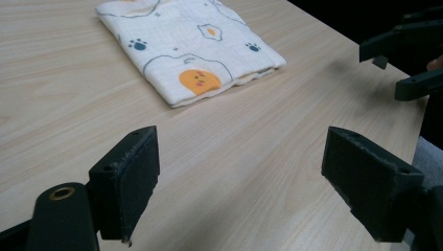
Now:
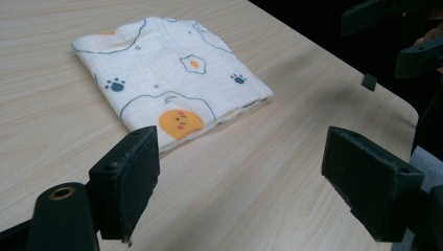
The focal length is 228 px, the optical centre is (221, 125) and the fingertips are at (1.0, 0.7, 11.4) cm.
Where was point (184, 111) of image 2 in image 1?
[202, 71]
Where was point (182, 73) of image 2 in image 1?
[200, 39]
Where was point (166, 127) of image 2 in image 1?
[186, 83]
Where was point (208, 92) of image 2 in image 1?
[225, 56]
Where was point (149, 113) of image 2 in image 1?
[170, 71]
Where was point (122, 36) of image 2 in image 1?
[143, 2]
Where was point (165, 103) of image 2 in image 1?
[184, 63]
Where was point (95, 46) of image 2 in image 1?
[118, 10]
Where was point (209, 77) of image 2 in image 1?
[225, 44]
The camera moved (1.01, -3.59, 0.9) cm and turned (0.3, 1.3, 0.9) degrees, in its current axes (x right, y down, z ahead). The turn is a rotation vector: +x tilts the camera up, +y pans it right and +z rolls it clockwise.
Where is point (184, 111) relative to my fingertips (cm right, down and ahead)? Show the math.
In image 1: (202, 71)
Lens distortion: small
With the camera's turn undone = (202, 71) rotated by (-0.3, -1.3, -0.9) degrees = (196, 72)
Disparity in y = 72 - 111 = -39 px
Pixels from centre = 72 - 125 = -53 px
Depth = (focal length × move down - pixels from centre × move ahead) / disparity = (228 × (-3.59) - (-53) × 0.9) / (-39) = (-818.52 - (-47.7)) / (-39) = -770.82 / (-39) = 19.8 cm
Right of the camera = (x - centre x) × depth / focal length = (184 - 221) × 19.8 / 228 = -3.2 cm
Down from the camera = (y - centre y) × depth / focal length = (111 - 125) × 19.8 / 228 = -1.2 cm
From the fingertips = (right, down, depth) - fingertips = (-3.2, -1.2, 19.8) - (1.0, 0.7, 11.4) = (-4.2, -1.9, 8.4) cm
Would the fingertips close on that exact spot? no
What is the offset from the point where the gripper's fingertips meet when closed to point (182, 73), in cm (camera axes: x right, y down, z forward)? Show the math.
In image 1: (200, 39)
Lens distortion: small
With the camera's turn undone = (200, 39) rotated by (-0.3, -1.3, -0.9) degrees = (193, 41)
Disparity in y = 41 - 73 = -32 px
Pixels from centre = 41 - 125 = -84 px
Depth = (focal length × move down - pixels from centre × move ahead) / disparity = (228 × (-3.59) - (-84) × 0.9) / (-32) = (-818.52 - (-75.6)) / (-32) = -742.92 / (-32) = 23.2 cm
Right of the camera = (x - centre x) × depth / focal length = (182 - 221) × 23.2 / 228 = -4.0 cm
Down from the camera = (y - centre y) × depth / focal length = (73 - 125) × 23.2 / 228 = -5.3 cm
From the fingertips = (right, down, depth) - fingertips = (-4.0, -5.3, 23.2) - (1.0, 0.7, 11.4) = (-5.0, -6.0, 11.8) cm
Would the fingertips close on that exact spot? no
